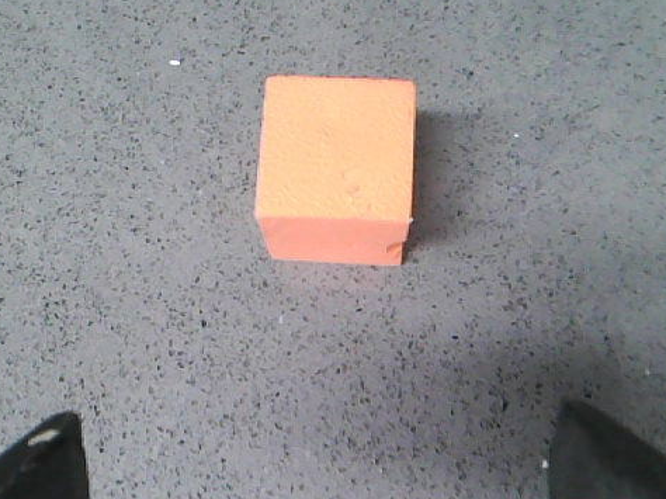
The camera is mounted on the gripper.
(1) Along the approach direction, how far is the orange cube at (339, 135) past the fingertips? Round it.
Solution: 17 cm
